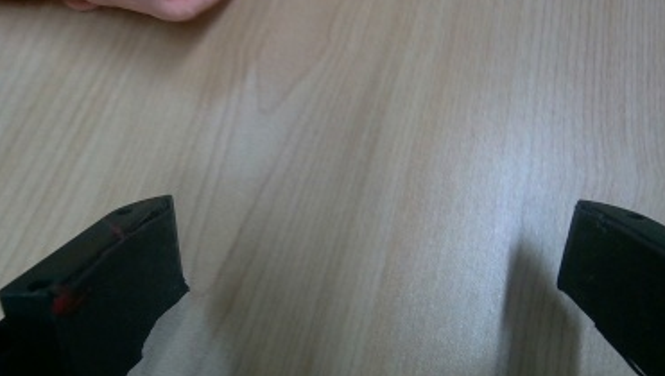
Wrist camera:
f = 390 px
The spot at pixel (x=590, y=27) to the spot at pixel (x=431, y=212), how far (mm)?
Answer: about 84 millimeters
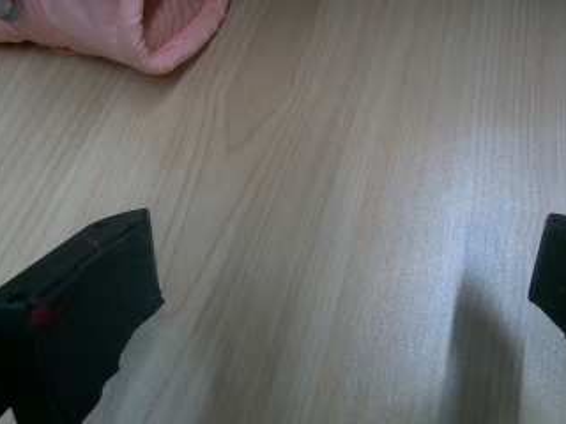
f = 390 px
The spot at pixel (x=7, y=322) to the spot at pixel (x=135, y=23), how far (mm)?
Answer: about 104 millimeters
